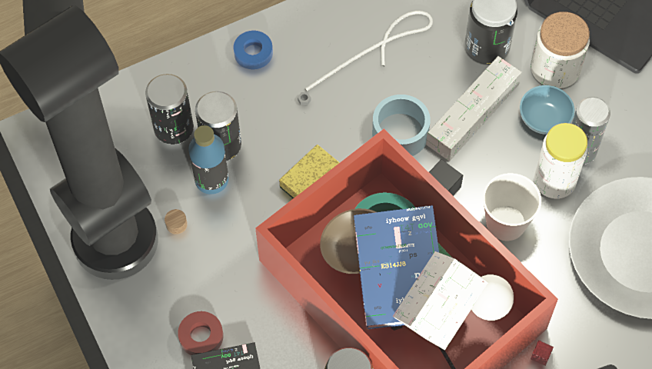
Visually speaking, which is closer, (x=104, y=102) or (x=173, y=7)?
(x=104, y=102)

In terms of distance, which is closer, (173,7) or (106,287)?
(106,287)

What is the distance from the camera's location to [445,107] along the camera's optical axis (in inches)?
91.59

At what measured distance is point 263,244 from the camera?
2119 mm

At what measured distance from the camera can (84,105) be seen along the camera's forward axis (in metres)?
1.770

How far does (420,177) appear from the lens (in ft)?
7.025

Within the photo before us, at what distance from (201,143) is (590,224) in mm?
627

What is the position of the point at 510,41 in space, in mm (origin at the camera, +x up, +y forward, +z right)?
(238, 2329, 307)

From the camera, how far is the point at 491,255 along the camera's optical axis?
210.7cm

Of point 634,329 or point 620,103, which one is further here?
point 620,103

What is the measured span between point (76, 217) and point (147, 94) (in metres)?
0.280

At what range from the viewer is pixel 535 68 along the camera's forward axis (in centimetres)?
232.6

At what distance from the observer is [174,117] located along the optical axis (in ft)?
7.270

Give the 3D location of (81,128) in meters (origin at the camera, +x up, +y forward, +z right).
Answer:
(0.072, 1.812, -0.318)

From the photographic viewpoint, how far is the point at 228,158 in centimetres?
227.4

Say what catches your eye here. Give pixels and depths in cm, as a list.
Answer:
- book [392,258]: 208.4 cm
- jar [490,29]: 226.8 cm

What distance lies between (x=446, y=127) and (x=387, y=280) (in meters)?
0.320

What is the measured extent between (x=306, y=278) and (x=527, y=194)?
39.0 cm
